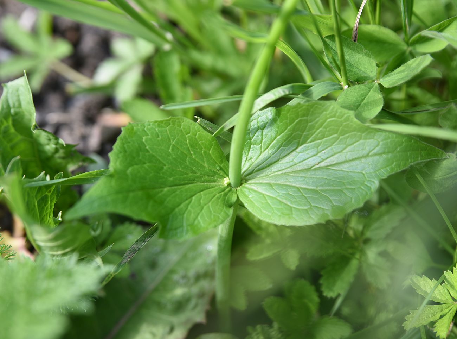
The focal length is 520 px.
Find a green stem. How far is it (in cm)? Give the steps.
Position in the image: (225, 270)
Edge pixels: (222, 328), (237, 199)
Size in pixels = √((237 - 222)² + (328 - 199)²) = 130 px
Actual size ≈ 5.1 cm
Depth = focal length · actual size / size in pixels = 520 · 5.1 / 130 = 20.4 cm
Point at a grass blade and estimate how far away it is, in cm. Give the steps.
Position in the image: (266, 102)
Edge pixels: (213, 135), (311, 85)
Size in pixels = √((311 - 213)² + (135 - 85)²) = 110 px
Actual size ≈ 3.8 cm
Depth = focal length · actual size / size in pixels = 520 · 3.8 / 110 = 18.0 cm
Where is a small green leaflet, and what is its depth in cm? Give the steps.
Position in the image: (317, 162)
Edge pixels: (242, 175), (442, 151)
Size in pixels = √((442 - 242)² + (175 - 151)²) = 201 px
Actual size ≈ 6.7 cm
Depth = focal length · actual size / size in pixels = 520 · 6.7 / 201 = 17.3 cm
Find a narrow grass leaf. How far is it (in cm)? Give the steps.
Position in the image: (132, 252)
Edge pixels: (102, 284), (157, 225)
Size in pixels = √((157 - 102)² + (284 - 225)²) = 81 px
Actual size ≈ 2.8 cm
Depth = focal length · actual size / size in pixels = 520 · 2.8 / 81 = 18.0 cm
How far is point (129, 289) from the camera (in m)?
0.238
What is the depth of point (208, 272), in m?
0.244
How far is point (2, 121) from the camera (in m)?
0.208
